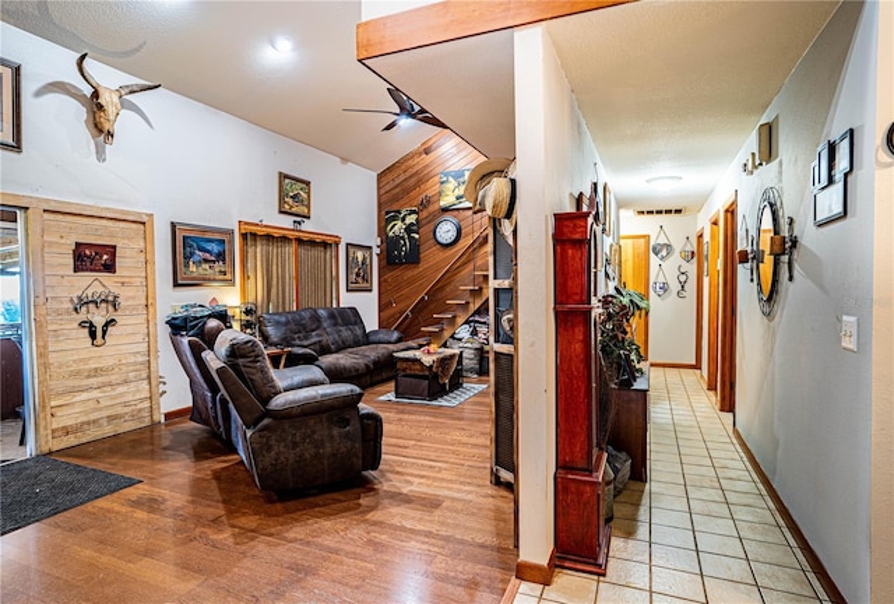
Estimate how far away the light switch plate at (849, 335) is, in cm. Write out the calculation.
Edges: (849, 315), (848, 350)
Actual size ~ 13.0 cm
Apparent size = sqrt((849 - 848)**2 + (350 - 315)**2) = 35 px
Focal length ~ 490 px
Distance from the camera = focal length * actual size / apparent size = 490 * 13.0 / 35 = 182.0 cm
